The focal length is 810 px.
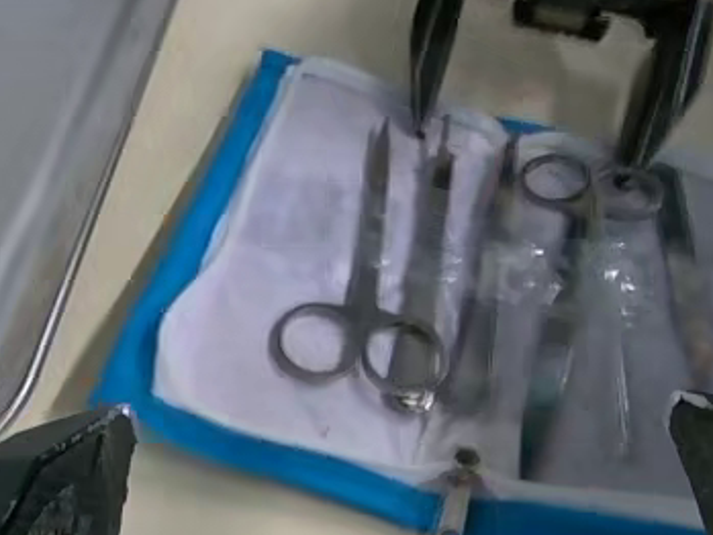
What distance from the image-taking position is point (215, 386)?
0.210 meters

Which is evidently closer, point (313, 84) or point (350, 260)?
point (350, 260)

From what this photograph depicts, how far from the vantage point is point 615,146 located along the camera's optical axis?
308 millimetres

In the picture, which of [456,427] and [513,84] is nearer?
[456,427]

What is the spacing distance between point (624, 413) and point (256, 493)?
0.104 meters

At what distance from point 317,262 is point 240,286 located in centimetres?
2.5

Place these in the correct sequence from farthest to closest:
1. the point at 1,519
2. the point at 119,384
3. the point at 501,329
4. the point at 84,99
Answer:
1. the point at 84,99
2. the point at 501,329
3. the point at 119,384
4. the point at 1,519

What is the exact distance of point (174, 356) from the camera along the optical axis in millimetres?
209

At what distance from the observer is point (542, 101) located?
327 mm

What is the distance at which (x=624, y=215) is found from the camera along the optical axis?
0.914 ft

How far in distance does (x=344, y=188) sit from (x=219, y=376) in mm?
83

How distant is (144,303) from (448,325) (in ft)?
0.281

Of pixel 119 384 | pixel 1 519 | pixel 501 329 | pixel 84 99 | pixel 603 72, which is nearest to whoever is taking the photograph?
pixel 1 519

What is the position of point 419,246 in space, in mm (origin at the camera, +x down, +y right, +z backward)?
(-6, 19, -251)

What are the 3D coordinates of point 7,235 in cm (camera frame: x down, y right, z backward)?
(-0.9, -10.4, -23.7)

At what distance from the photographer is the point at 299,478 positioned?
0.631 ft

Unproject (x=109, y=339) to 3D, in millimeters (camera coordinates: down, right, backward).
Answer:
(20, -68, -219)

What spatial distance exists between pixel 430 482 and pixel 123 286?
0.343 ft

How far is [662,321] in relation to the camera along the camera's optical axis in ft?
0.818

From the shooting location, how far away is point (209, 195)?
0.818 ft

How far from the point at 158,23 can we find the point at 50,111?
61mm

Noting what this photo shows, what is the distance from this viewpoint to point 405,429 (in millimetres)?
208
